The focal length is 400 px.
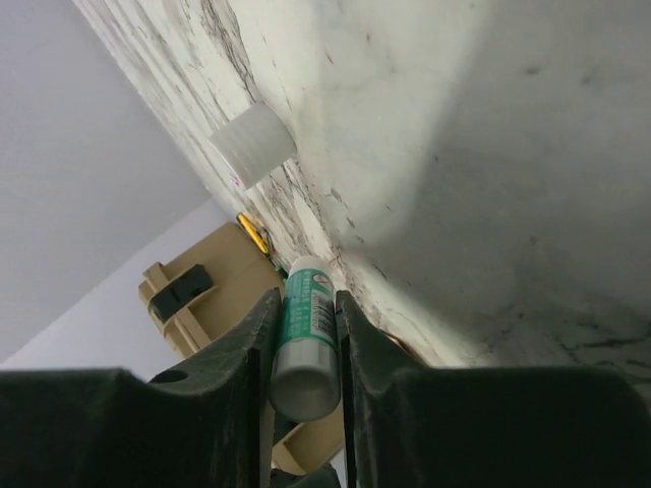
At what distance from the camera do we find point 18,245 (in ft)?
2.22

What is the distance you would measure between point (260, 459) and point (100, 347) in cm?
94.7

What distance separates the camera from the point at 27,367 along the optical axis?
2.871 feet

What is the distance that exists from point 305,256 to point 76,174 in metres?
0.65

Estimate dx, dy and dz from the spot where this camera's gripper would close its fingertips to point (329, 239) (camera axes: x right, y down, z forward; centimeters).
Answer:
(0.6, -2.3, 2.9)

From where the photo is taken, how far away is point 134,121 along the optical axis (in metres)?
0.65

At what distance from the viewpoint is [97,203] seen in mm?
734

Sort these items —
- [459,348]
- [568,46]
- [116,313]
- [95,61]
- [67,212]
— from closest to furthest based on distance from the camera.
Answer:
[568,46] → [459,348] → [95,61] → [67,212] → [116,313]

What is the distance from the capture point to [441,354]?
0.499 feet

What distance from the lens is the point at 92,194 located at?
708 mm

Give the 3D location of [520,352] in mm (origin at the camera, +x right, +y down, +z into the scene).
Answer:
(43, 24, 90)

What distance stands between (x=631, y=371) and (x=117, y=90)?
684 millimetres

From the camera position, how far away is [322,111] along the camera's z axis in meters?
0.09

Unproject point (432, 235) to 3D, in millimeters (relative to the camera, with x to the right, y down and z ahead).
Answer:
(22, -2, 86)

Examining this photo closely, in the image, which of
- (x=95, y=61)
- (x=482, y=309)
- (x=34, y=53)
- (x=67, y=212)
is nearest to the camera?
(x=482, y=309)

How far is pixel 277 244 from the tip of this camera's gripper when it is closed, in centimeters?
26.3

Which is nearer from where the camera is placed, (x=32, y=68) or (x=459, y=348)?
(x=459, y=348)

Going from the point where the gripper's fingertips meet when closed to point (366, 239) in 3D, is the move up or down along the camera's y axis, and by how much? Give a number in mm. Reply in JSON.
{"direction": "up", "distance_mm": 22}

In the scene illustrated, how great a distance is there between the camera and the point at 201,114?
232mm

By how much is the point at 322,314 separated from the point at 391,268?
26mm

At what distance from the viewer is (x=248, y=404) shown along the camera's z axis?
0.09 m

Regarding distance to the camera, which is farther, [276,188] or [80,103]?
[80,103]

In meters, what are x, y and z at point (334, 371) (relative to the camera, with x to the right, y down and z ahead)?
(0.001, 0.033, 0.106)

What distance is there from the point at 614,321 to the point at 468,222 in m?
0.03

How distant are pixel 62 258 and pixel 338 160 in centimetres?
86.0

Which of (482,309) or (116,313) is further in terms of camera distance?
(116,313)

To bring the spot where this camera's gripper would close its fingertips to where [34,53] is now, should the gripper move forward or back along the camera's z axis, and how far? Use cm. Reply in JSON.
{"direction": "forward", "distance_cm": 32.5}
